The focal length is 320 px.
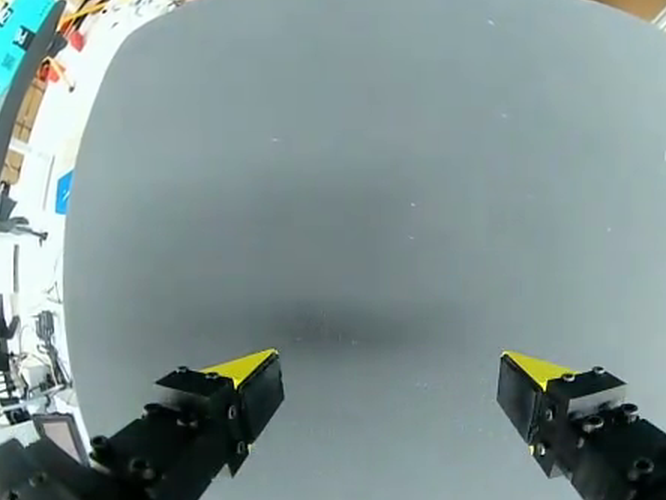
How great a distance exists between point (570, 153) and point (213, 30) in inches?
13.34

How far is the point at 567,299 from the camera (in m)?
0.168

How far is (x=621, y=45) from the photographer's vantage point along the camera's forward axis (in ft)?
0.557

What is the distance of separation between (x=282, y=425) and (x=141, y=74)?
0.357 metres

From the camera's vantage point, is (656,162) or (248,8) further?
(248,8)

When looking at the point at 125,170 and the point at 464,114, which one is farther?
the point at 125,170

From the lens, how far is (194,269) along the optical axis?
0.217 metres

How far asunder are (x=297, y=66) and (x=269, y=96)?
0.110 feet

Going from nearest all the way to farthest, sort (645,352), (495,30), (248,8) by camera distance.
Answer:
(645,352) → (495,30) → (248,8)

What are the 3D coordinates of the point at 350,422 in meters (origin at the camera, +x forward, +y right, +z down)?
(0.187, 0.007, 0.113)

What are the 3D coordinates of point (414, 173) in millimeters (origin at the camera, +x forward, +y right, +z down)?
(195, 52, -50)

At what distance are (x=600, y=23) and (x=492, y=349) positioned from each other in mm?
352

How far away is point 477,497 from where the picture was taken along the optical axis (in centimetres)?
16.5

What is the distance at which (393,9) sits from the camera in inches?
8.41

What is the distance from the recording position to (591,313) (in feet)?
0.536

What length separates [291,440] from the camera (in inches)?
7.60

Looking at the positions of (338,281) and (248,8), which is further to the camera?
(248,8)

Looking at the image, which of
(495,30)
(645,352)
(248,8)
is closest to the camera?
(645,352)

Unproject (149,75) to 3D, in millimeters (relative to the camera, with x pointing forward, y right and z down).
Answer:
(255, -201, -176)

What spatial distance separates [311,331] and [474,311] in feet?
0.340

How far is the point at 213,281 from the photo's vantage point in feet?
0.699

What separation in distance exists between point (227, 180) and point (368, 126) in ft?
0.351

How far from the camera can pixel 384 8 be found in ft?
0.706
